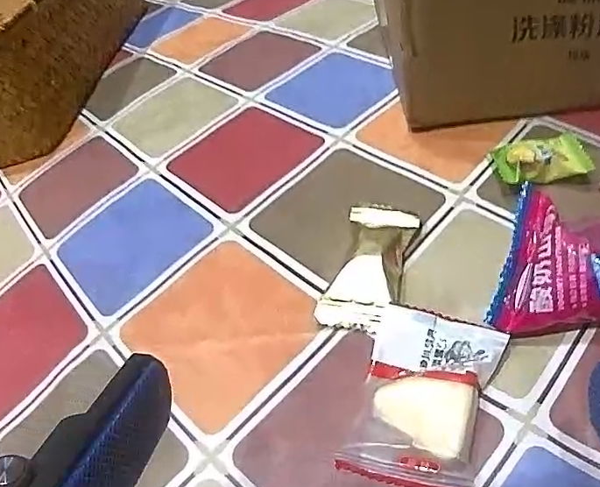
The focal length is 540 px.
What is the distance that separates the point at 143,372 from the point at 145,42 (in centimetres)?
38.7

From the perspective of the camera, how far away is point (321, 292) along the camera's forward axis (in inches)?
8.28

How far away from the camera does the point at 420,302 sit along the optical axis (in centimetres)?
19.6

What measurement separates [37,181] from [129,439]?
26.5cm

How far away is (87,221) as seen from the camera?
271 mm

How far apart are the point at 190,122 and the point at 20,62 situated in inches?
4.70

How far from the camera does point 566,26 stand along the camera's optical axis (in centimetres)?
21.4

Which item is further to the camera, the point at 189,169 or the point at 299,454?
the point at 189,169

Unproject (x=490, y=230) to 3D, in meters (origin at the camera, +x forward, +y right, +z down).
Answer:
(0.212, 0.078, -0.005)

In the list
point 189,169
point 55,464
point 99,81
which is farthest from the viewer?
point 99,81

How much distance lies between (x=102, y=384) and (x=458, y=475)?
0.136m

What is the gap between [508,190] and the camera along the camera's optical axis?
0.226 m

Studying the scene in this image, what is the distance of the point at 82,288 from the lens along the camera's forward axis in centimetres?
23.8

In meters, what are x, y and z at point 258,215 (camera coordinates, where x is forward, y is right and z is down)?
(0.247, -0.019, -0.012)

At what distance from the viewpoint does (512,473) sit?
14.5cm

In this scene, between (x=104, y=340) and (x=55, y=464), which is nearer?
(x=55, y=464)

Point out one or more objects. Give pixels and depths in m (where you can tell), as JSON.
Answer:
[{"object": "wicker box", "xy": [10, 61], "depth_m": 0.284}, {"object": "clear-wrapped cake", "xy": [426, 398]}]

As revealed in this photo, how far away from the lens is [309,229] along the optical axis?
235 mm
